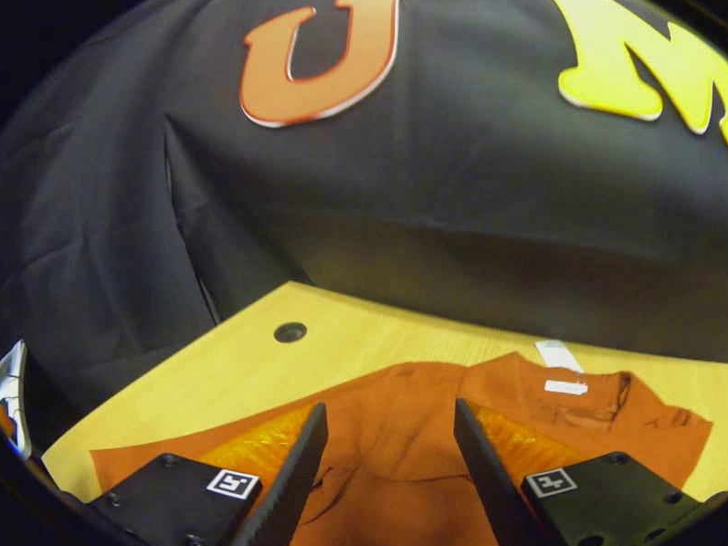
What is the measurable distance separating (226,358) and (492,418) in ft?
1.271

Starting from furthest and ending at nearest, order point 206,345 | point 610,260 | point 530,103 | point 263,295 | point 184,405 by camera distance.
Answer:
point 263,295
point 206,345
point 184,405
point 610,260
point 530,103

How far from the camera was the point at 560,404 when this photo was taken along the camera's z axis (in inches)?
9.54

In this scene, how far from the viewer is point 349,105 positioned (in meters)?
0.300

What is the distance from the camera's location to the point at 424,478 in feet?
0.634

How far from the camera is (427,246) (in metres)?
0.360

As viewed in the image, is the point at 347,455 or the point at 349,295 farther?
the point at 349,295

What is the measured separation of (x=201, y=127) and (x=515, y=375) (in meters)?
0.663

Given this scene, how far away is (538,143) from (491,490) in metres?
0.312

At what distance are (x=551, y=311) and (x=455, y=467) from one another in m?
0.263

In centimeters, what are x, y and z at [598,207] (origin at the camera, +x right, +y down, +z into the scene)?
(23.7, -8.2, 22.1)

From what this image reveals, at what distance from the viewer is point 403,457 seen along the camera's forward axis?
220mm

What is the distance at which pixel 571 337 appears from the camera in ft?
1.126

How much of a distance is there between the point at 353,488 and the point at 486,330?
0.317 metres

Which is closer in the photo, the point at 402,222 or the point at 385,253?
the point at 402,222

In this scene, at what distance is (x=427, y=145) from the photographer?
0.938 ft

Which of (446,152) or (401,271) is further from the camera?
(401,271)

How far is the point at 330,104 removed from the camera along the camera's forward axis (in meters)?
0.308

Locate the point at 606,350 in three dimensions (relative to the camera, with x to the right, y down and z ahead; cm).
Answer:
(36.5, 12.8, 31.5)

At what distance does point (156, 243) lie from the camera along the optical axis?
1.669 ft

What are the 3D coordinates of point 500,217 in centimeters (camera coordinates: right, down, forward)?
(14.6, -7.1, 28.9)

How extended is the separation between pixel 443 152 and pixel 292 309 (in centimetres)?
37.7

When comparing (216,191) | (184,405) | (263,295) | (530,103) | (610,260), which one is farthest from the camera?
(263,295)
